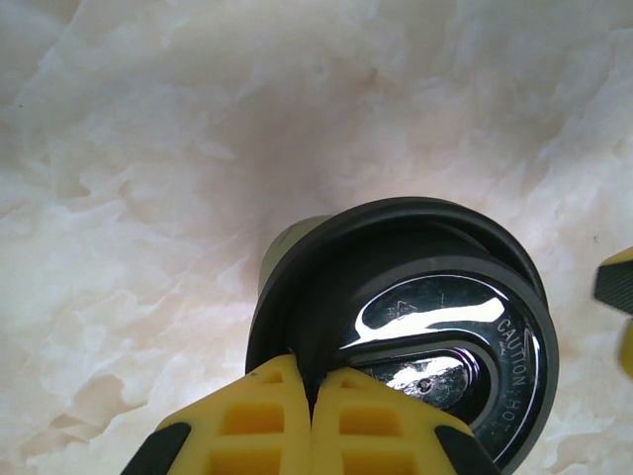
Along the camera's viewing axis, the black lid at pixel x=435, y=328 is 9 centimetres out.
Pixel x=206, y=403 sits 7 centimetres from the camera.
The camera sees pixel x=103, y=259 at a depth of 19 centimetres.
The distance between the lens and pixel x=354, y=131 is 20 centimetres.
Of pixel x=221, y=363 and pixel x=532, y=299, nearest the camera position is pixel x=532, y=299.
